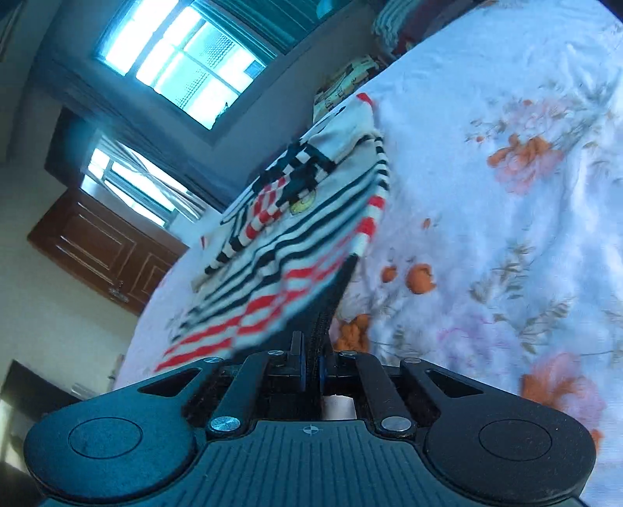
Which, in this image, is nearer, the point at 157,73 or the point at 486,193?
the point at 486,193

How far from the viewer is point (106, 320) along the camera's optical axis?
1.933 m

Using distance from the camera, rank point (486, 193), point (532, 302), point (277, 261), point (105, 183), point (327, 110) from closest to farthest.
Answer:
point (532, 302)
point (486, 193)
point (277, 261)
point (327, 110)
point (105, 183)

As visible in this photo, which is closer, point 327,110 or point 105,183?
point 327,110

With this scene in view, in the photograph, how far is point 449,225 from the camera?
203 millimetres

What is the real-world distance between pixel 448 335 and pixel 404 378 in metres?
0.098

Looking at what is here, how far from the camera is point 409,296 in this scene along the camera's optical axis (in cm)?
19.8

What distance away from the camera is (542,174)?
15.1 centimetres

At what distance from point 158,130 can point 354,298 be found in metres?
2.217

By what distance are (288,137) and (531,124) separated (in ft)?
6.381

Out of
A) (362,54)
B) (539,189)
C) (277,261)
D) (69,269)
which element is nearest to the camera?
(539,189)

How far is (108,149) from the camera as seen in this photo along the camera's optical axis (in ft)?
10.358

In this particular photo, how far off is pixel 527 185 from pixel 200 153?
2241 millimetres

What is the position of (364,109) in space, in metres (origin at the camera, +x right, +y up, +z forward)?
(0.088, 0.263, 0.416)

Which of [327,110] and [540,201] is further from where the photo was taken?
[327,110]

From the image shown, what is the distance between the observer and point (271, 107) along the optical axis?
1.771 metres

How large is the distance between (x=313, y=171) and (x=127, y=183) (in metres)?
4.430

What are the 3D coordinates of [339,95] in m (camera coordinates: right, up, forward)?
(0.137, 0.816, 1.176)

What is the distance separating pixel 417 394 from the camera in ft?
0.228

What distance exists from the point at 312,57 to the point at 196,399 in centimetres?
204.4

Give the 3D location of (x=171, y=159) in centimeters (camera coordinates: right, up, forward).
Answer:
(-101.1, 81.0, 184.1)

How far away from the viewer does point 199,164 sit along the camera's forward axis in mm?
2017

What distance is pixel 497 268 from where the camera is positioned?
15.5cm
